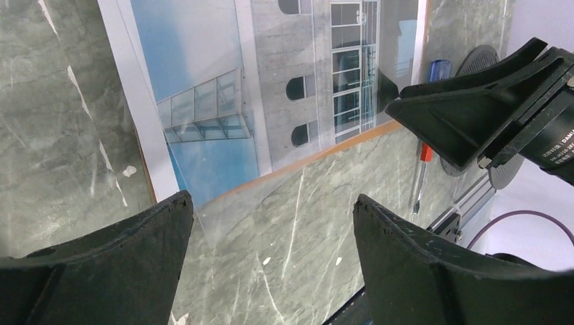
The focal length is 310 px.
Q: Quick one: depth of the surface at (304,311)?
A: 32.8 cm
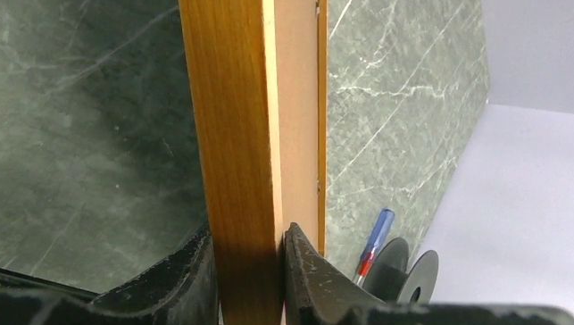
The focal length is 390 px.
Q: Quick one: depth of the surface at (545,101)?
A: 91.7 cm
